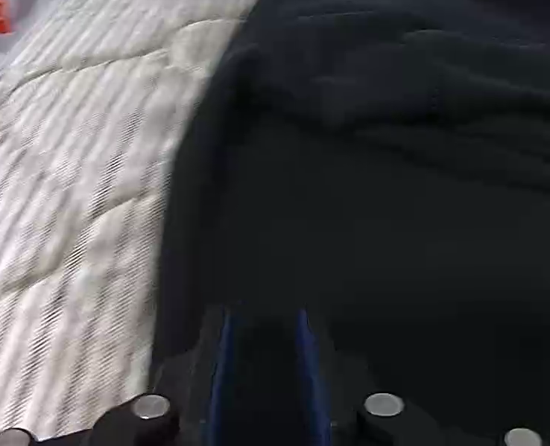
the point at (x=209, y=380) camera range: 87 mm.
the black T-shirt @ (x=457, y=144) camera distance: 209 mm.
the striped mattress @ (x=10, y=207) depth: 173 mm.
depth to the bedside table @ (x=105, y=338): Bedside table not found.
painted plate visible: No.
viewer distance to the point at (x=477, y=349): 157 mm.
